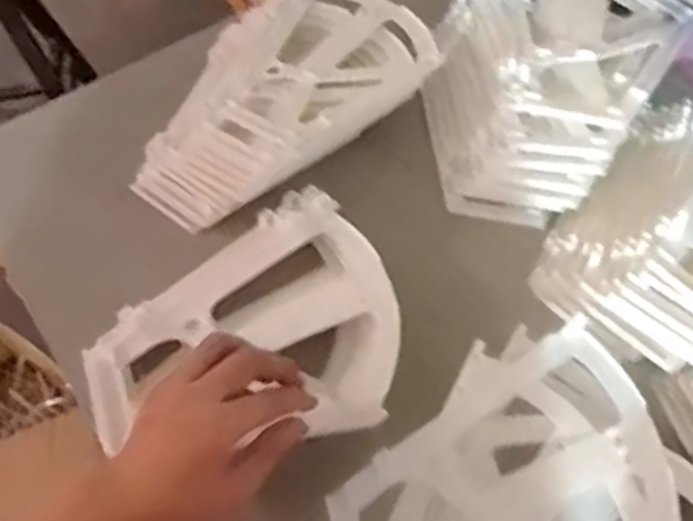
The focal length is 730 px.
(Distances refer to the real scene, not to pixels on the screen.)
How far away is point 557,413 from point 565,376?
30mm

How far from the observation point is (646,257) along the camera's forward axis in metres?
0.587

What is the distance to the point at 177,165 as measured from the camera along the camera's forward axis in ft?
2.350

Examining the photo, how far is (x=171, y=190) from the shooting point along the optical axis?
28.80 inches

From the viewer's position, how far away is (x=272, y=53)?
0.758 m

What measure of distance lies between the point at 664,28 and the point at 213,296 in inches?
20.94

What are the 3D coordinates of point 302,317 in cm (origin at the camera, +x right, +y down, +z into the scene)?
(-3.7, 4.9, 62.1)

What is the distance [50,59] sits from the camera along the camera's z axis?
6.012 feet

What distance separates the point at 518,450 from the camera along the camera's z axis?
538mm

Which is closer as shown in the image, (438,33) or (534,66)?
(534,66)

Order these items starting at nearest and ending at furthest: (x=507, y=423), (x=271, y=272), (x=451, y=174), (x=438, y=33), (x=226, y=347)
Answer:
(x=226, y=347) < (x=507, y=423) < (x=271, y=272) < (x=451, y=174) < (x=438, y=33)

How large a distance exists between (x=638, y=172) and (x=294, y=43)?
406 mm

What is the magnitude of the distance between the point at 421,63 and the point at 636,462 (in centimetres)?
42.4

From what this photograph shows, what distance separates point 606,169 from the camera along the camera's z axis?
68.1 cm

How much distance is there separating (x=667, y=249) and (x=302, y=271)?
31.4 centimetres

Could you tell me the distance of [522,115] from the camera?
2.358ft

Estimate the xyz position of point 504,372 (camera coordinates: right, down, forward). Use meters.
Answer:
(0.123, 0.088, 0.569)

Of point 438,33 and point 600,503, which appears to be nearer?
point 600,503

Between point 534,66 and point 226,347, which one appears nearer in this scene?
point 226,347

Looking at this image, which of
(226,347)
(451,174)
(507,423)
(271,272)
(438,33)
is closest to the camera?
(226,347)

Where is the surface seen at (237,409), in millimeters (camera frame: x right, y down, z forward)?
(-70, 95, 464)

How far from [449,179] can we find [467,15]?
0.704ft

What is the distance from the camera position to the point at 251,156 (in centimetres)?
67.3
